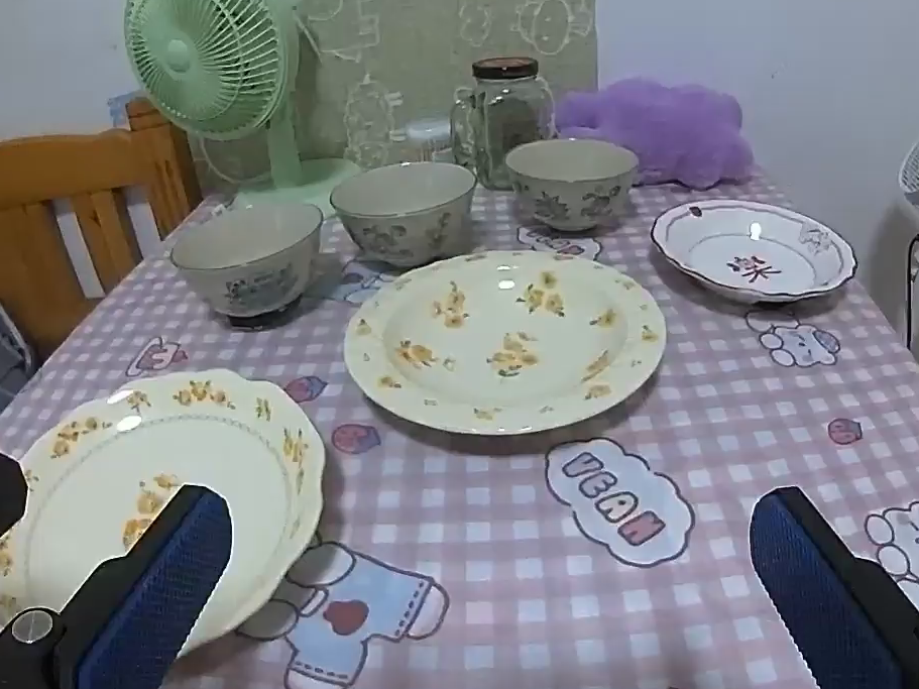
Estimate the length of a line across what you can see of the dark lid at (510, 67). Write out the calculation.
Real span ≈ 7.0 cm
Edge pixels: (472, 69), (538, 66)
Apparent span = √((538 − 472)² + (69 − 66)²) = 66 px
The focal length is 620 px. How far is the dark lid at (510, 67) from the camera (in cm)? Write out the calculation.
Distance = focal length × real span ÷ apparent span = 620 × 7.0 ÷ 66 = 65.8 cm
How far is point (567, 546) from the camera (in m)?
0.291
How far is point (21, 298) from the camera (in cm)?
90.8
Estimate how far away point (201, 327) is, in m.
0.484
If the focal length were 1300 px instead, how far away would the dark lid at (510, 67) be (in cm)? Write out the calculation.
Distance = focal length × real span ÷ apparent span = 1300 × 7.0 ÷ 66 = 137.9 cm
